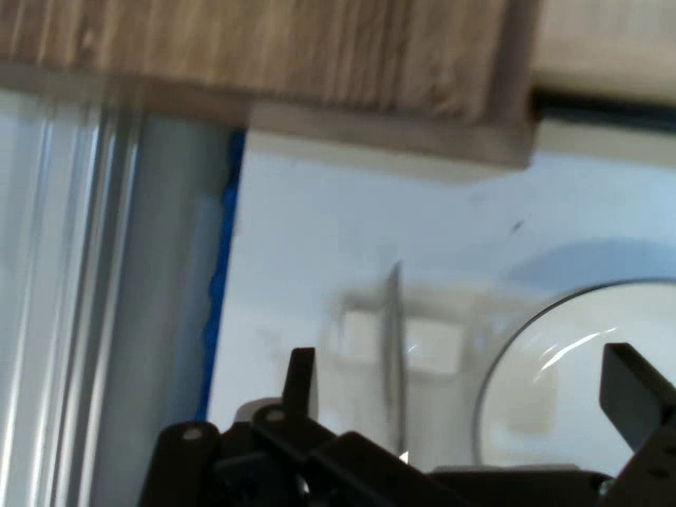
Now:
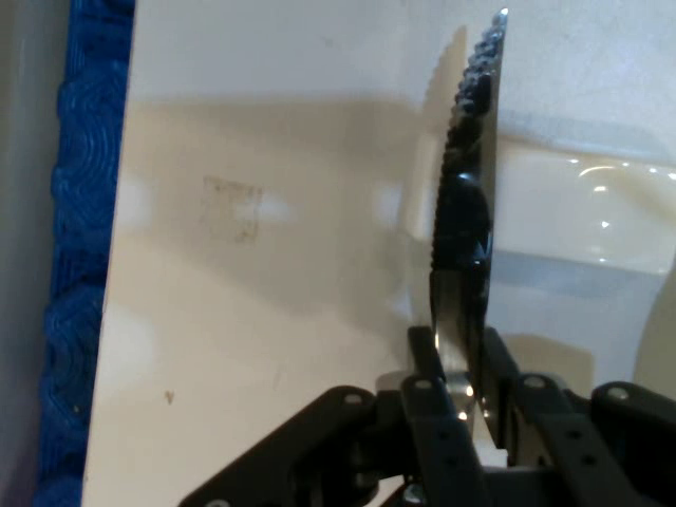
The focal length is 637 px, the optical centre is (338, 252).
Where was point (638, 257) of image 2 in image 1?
[441, 366]
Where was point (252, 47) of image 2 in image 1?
[277, 271]
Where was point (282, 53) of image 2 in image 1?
[289, 273]
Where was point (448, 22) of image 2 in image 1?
[358, 259]
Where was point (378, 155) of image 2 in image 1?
[332, 318]
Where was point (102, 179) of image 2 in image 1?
hidden
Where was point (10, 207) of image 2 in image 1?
[178, 350]
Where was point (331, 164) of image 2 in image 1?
[311, 322]
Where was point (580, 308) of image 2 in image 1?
[432, 395]
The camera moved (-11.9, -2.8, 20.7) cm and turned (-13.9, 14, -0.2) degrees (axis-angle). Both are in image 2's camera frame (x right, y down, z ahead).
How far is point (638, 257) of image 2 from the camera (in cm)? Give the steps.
Match in image 1: (441, 366)
Lens distortion: small
Corrected for the turn = (441, 366) rotated by (13.9, -14, 0.2) degrees = (283, 209)
Shift in x = 283 - 638 = -355 px
Pixels from centre = 283 - 338 = -55 px
Depth = (focal length × move right - pixels from centre × move ahead) / shift = (637 × (-11.9) - (-55) × 20.7) / (-355) = (-7580.3 - (-1138.5)) / (-355) = -6441.8 / (-355) = 18.1 cm
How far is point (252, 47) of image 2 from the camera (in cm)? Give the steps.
Match in image 1: (277, 271)
Lens distortion: small
Corrected for the turn = (277, 271) rotated by (13.9, -14, 0.2) degrees = (109, 110)
Shift in x = 109 - 252 = -143 px
Pixels from centre = 109 - 338 = -229 px
Depth = (focal length × move right - pixels from centre × move ahead) / shift = (637 × (-11.9) - (-229) × 20.7) / (-143) = (-7580.3 - (-4740.3)) / (-143) = -2840 / (-143) = 19.9 cm
